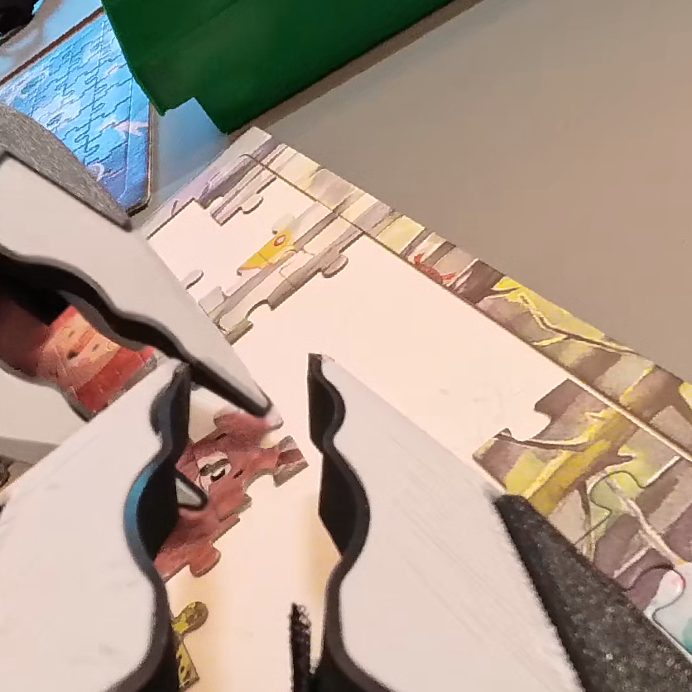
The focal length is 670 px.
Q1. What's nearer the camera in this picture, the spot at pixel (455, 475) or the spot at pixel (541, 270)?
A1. spot at pixel (455, 475)

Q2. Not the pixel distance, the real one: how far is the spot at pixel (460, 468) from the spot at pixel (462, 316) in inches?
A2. 4.4

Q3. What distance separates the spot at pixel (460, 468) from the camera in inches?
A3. 4.0

